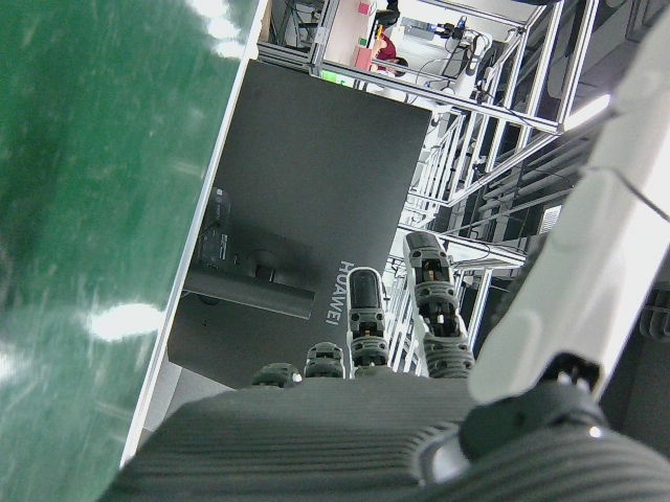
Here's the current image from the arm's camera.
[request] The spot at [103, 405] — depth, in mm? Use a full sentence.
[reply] The spot at [103, 405] appears at a camera distance of 192 millimetres.
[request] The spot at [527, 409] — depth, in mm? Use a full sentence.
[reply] The distance between the lens and the spot at [527, 409] is 66 millimetres.
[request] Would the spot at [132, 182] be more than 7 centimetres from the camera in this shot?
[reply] Yes.
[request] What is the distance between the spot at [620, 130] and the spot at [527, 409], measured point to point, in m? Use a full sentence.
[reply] The spot at [620, 130] and the spot at [527, 409] sit about 0.043 metres from each other.
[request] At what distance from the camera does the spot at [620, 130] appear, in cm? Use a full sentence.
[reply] From where the picture was taken, the spot at [620, 130] is about 7.1 centimetres away.
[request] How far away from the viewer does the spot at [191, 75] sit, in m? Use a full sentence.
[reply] In this image, the depth of the spot at [191, 75] is roughly 0.183 metres.
